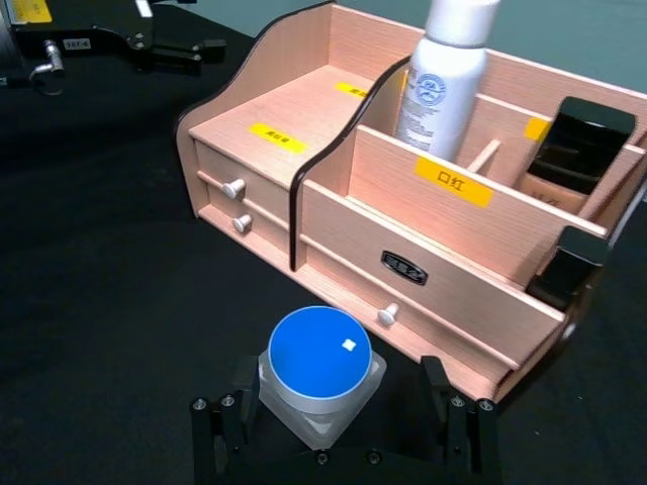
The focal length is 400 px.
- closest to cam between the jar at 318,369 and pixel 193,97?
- The jar at 318,369
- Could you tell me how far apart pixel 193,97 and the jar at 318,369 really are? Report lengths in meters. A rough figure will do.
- 0.42 m
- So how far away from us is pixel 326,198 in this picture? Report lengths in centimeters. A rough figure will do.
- 24 cm
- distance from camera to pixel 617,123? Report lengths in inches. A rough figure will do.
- 8 in
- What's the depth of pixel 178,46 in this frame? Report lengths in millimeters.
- 315 mm
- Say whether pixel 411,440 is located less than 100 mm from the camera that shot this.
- No
